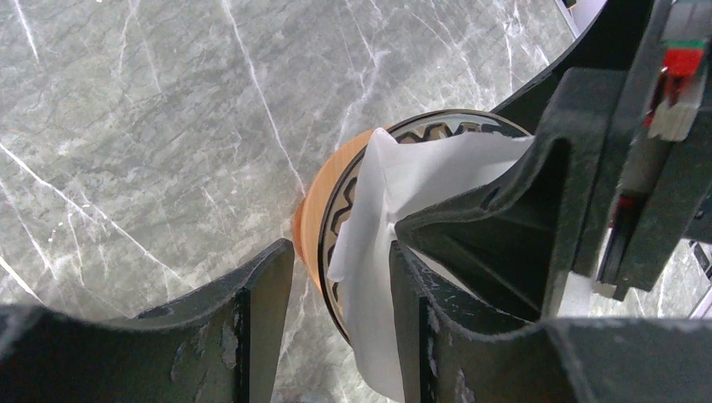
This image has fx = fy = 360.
1. What is the remaining forward travel for the fingers to reach the white coffee filter at (377, 211)? [inches] Just the number.
0.7
2. To grab the white coffee filter at (377, 211), do I steer left or right?
right
